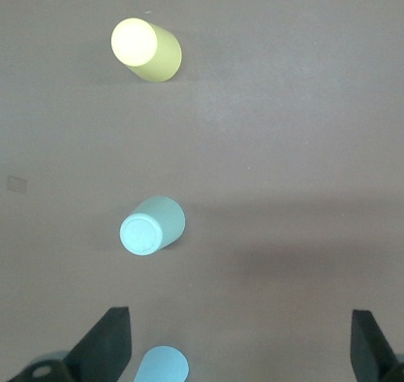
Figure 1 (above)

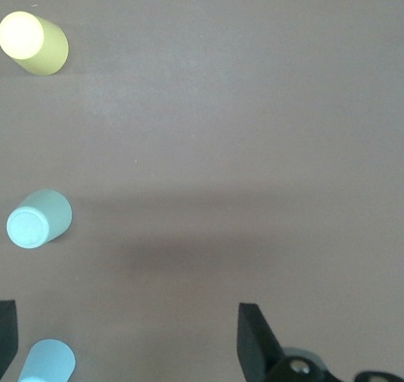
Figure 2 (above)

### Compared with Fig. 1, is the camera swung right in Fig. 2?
yes

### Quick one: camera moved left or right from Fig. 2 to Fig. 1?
left

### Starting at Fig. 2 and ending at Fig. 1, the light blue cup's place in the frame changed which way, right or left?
right

